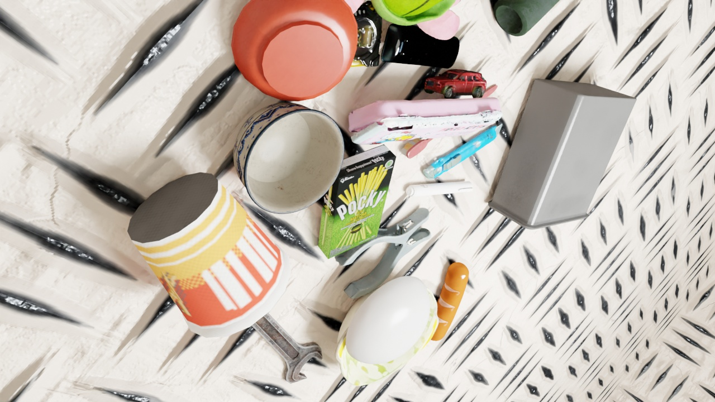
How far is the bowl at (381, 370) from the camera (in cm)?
80.8
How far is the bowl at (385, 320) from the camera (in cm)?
73.5
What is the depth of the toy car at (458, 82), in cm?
65.7
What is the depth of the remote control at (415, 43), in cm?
59.5
